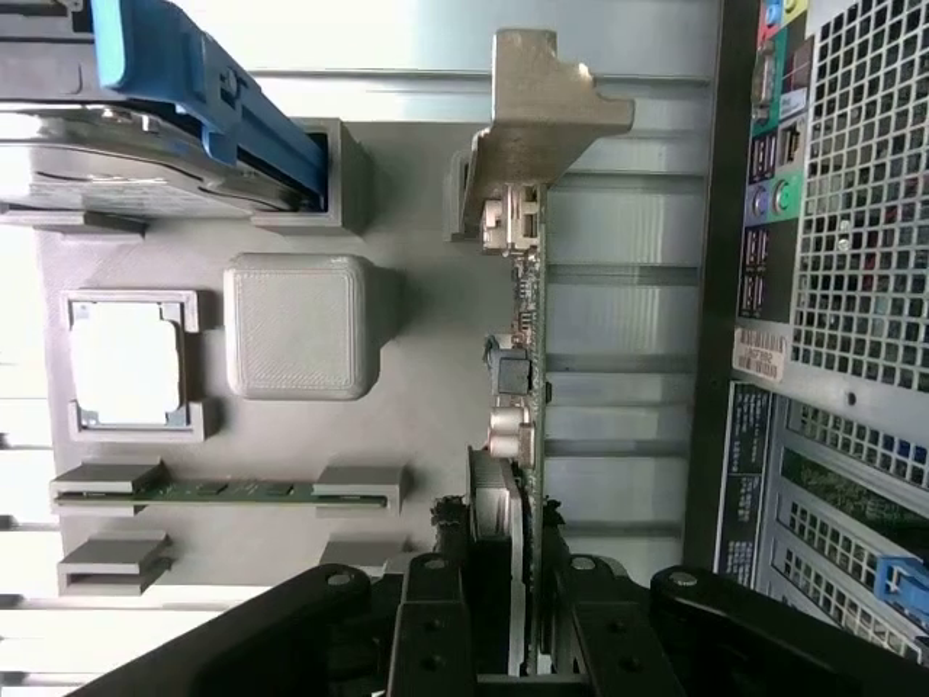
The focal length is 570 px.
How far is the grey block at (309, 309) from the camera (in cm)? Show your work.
True span ≈ 2.8 cm
Edges: (309, 254), (309, 400)
Apparent span = 400 − 254 = 146 px
Depth = focal length × true span / apparent span = 570 × 2.8 / 146 = 10.9 cm
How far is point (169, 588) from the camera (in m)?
0.272
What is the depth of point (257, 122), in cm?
14.0
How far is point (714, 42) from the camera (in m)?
0.237
